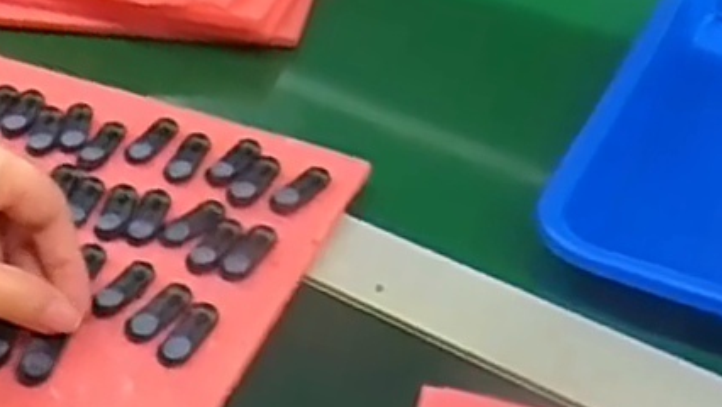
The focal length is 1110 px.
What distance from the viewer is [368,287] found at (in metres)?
0.461

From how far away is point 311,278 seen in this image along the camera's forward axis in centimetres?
46.1

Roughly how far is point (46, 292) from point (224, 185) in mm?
106

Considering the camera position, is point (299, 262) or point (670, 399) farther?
point (299, 262)

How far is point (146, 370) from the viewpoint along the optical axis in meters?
0.423

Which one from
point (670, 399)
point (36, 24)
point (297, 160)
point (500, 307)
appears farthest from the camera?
point (36, 24)

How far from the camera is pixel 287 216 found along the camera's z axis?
18.89 inches

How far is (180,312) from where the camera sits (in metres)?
0.439

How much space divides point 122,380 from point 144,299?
0.039m

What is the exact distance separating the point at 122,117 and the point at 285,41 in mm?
110

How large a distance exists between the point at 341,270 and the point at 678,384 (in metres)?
0.140

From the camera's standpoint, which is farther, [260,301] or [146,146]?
[146,146]

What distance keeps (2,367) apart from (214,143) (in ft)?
0.474

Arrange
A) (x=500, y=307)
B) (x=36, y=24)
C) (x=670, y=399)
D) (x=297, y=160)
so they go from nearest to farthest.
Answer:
1. (x=670, y=399)
2. (x=500, y=307)
3. (x=297, y=160)
4. (x=36, y=24)

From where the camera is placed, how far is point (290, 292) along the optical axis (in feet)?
1.487

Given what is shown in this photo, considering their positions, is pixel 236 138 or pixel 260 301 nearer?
pixel 260 301

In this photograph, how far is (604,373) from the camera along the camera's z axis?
0.420 metres

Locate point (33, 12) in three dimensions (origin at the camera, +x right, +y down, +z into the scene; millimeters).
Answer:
(-179, -104, 599)

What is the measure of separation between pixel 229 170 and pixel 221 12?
11.9cm

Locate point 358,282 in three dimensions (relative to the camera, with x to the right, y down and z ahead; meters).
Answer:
(-0.001, 0.033, 0.462)

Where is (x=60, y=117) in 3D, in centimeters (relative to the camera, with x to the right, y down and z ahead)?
(-14.5, -4.1, 52.9)

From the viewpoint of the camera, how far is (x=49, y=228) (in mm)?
422

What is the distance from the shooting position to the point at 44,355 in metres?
0.426
